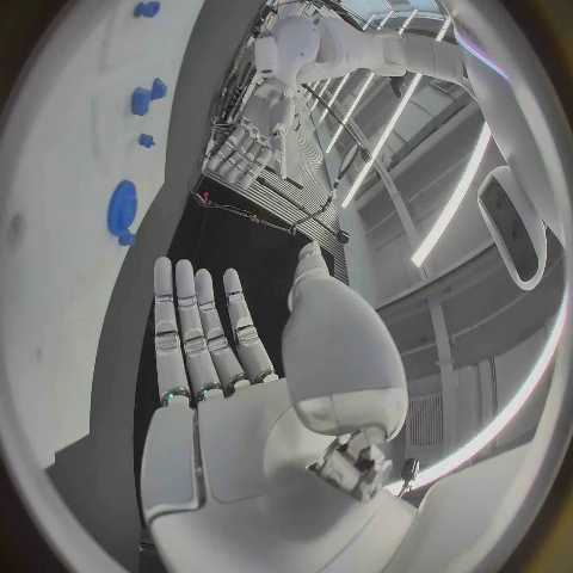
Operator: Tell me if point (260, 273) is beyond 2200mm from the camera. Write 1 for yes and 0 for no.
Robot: 0
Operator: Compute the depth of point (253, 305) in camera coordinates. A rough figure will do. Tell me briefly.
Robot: Approximately 1023mm.
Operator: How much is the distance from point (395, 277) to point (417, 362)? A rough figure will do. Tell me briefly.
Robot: About 1138mm apart.
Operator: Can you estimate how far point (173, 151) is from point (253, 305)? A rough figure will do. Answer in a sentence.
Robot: My estimate is 835mm.
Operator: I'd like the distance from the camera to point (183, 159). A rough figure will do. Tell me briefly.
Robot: 358mm.
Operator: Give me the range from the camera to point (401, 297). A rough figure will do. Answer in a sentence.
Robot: Point (401, 297) sits about 1747mm away.
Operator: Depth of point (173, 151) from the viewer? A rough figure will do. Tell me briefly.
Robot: 263mm, roughly.
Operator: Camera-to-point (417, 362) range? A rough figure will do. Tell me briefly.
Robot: About 1840mm.
